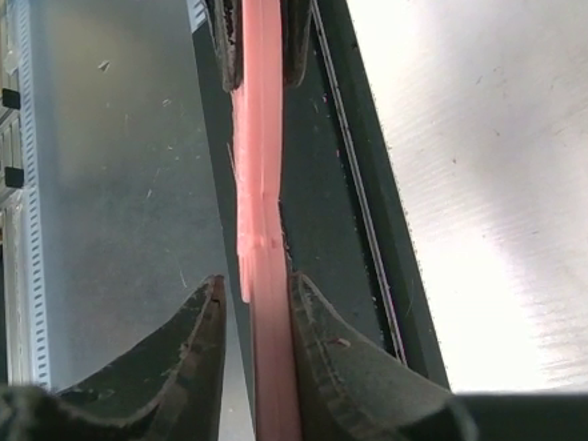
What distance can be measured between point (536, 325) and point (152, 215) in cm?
36.6

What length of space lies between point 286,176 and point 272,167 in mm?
301

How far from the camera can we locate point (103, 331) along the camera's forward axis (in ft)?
1.947

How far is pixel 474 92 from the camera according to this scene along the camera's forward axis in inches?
13.61

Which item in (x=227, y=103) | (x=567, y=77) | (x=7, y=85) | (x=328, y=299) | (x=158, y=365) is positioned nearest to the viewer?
(x=158, y=365)

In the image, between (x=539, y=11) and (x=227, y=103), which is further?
(x=227, y=103)

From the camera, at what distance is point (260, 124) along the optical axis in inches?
5.70

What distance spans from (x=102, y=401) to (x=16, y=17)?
0.927 meters

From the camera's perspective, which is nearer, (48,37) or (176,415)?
(176,415)

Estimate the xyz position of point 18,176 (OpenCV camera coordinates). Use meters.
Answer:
(-0.378, -0.061, 0.760)

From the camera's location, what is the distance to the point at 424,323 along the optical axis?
1.168ft

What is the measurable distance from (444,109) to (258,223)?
25.0cm

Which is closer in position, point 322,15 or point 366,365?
point 366,365

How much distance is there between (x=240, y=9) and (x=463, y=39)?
0.759ft

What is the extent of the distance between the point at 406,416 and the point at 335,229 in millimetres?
342

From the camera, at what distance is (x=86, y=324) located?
24.39 inches

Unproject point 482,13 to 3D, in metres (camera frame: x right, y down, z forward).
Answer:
(0.111, -0.123, 0.347)

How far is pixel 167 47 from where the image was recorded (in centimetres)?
56.1

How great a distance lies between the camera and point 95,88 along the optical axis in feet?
2.148

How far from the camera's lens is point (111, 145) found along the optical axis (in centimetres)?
61.8

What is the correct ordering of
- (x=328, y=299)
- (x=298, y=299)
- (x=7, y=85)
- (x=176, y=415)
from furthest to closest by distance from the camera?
(x=7, y=85) → (x=328, y=299) → (x=298, y=299) → (x=176, y=415)

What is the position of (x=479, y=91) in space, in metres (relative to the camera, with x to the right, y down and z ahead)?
(0.108, -0.076, 0.344)

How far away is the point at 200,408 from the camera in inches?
3.38
